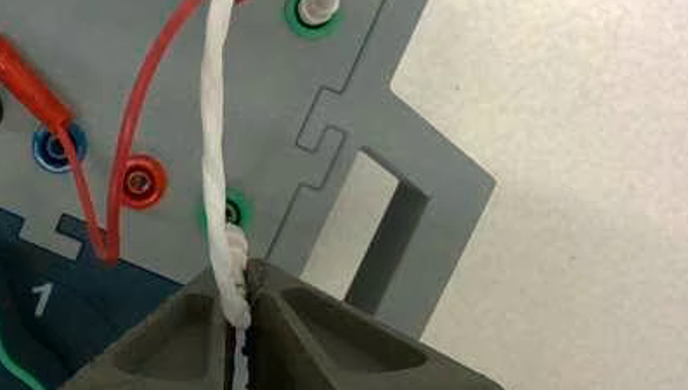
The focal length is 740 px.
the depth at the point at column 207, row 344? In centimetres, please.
10
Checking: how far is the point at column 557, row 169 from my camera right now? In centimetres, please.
30
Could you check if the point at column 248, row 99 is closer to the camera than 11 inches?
yes
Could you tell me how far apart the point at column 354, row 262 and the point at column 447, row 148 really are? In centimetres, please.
10
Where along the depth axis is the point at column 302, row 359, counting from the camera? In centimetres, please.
9
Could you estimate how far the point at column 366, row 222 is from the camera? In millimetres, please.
287
